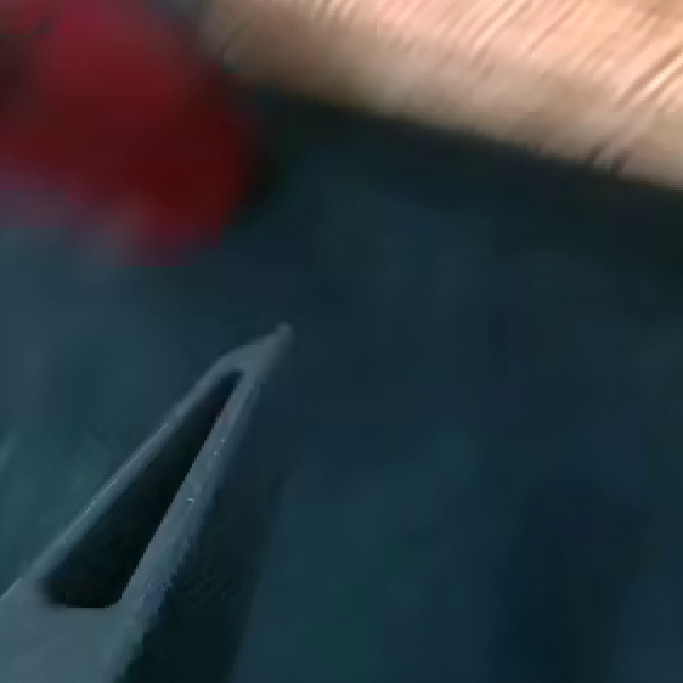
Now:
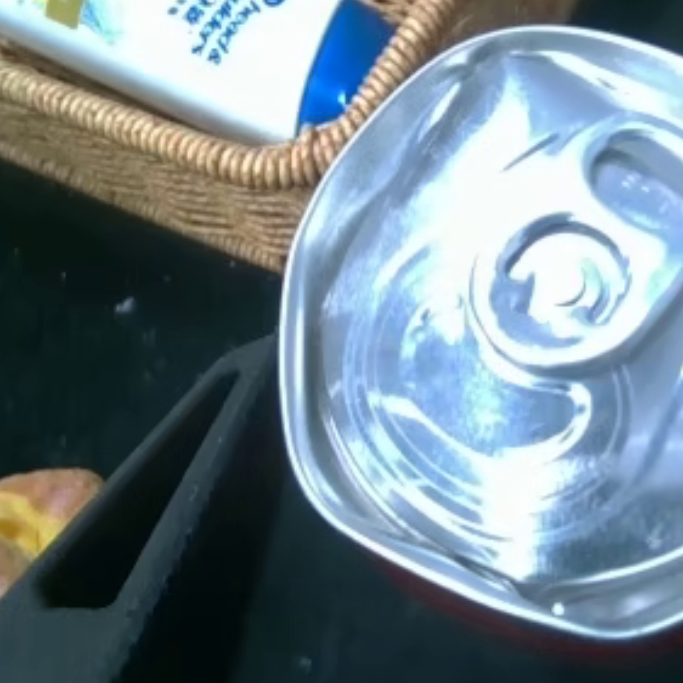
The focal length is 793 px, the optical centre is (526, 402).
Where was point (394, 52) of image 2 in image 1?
out of view
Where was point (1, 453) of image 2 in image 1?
out of view
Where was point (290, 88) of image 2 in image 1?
out of view
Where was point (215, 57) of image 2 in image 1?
out of view
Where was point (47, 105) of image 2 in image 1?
out of view
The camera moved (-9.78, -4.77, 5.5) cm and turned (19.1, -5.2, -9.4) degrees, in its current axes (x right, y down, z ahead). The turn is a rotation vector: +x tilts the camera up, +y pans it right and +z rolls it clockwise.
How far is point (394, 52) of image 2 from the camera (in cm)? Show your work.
Match in image 1: out of view, so can't triangulate
Estimated depth ≈ 17.5 cm
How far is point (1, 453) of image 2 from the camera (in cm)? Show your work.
Match in image 1: out of view, so can't triangulate
Estimated depth ≈ 23.4 cm
